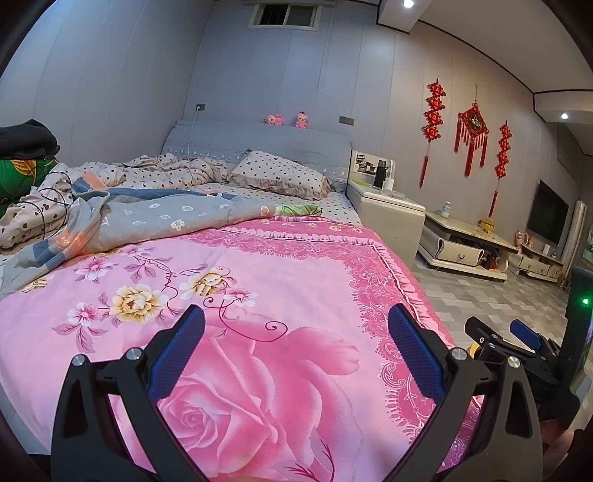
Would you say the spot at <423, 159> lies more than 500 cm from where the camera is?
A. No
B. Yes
A
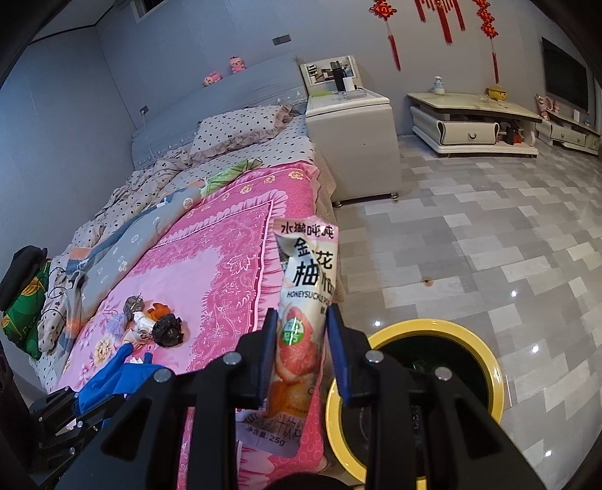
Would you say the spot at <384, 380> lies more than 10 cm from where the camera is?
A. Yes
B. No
B
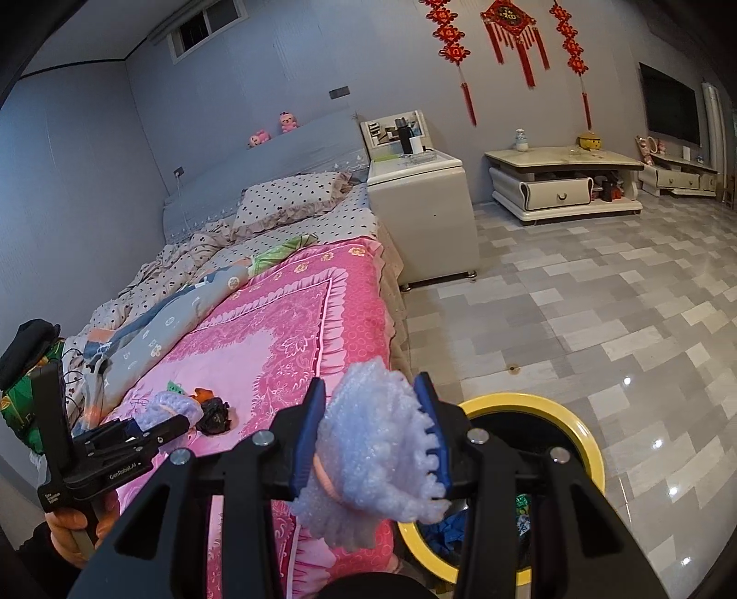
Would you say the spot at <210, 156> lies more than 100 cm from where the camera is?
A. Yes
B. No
A
